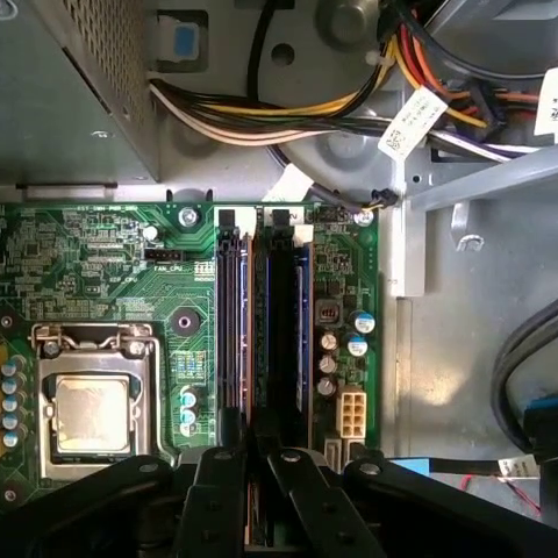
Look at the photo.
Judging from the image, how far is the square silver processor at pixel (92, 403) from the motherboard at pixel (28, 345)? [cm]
3.7 centimetres
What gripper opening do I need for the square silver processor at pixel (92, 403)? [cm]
3.1 centimetres
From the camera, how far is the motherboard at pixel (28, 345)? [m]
0.193 metres
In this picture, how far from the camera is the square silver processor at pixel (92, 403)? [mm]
189 millimetres
